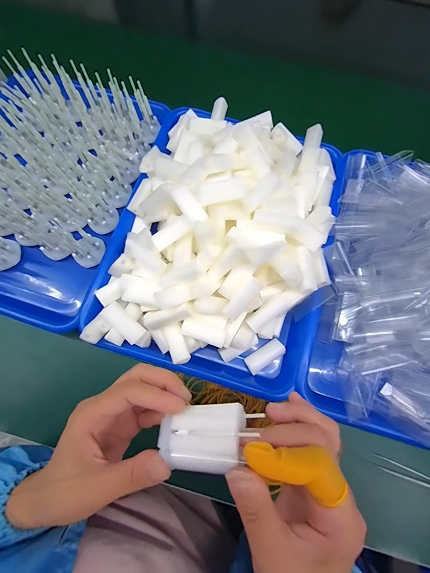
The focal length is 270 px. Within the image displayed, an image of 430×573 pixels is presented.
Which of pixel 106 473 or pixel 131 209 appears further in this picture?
pixel 131 209

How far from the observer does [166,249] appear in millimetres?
285

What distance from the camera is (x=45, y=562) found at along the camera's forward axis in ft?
0.66

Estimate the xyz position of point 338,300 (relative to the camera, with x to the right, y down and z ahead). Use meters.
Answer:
(0.137, 0.016, 0.302)

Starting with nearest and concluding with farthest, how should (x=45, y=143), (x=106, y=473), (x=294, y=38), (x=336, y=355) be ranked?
(x=106, y=473) < (x=336, y=355) < (x=45, y=143) < (x=294, y=38)

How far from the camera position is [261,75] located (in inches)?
56.45

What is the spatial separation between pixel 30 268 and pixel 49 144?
168 millimetres

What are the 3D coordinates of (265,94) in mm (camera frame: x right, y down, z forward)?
(289, -1095, 1536)

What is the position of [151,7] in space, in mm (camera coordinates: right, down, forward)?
(-248, -1093, 1058)

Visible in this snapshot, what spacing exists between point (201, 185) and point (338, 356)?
23.8 cm

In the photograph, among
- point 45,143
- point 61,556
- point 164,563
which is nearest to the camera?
point 61,556

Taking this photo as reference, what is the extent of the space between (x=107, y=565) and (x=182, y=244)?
0.28 meters

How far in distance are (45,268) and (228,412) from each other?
0.976 ft

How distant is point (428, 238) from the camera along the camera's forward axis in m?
0.29

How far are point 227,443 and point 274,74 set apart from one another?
1.82 meters

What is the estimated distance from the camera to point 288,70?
58.37 inches

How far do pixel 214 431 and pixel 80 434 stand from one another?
98 millimetres

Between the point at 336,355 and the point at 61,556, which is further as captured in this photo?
the point at 336,355

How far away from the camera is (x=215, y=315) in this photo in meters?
0.28

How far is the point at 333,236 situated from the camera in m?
0.31

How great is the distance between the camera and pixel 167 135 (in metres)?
0.35

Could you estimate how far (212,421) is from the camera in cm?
18.2
